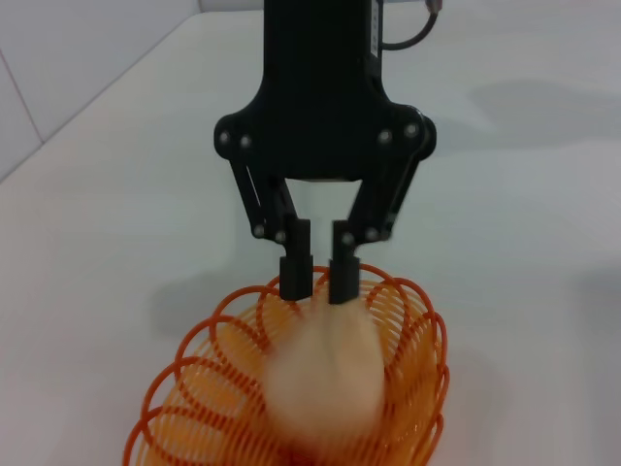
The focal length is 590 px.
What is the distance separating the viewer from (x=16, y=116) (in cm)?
56.5

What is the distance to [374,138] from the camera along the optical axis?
20.2cm

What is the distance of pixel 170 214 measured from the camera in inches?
18.97

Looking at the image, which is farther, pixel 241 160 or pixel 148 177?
pixel 148 177

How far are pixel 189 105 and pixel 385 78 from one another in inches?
8.29

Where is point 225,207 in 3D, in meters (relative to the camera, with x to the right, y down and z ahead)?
(-0.064, -0.023, 0.479)

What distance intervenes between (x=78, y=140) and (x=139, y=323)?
0.291 meters

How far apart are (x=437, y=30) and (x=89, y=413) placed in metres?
0.578

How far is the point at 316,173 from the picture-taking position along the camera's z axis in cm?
21.1

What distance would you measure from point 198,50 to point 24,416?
1.753 feet

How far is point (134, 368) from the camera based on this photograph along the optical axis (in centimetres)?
35.9

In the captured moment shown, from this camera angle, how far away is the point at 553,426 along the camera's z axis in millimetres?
295

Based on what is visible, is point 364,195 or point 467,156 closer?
point 364,195

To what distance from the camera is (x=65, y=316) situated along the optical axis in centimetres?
40.3

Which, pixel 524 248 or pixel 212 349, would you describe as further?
pixel 524 248

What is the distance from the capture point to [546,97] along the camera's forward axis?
549 mm

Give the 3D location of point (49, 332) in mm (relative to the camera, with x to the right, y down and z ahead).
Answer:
(-168, 64, 393)
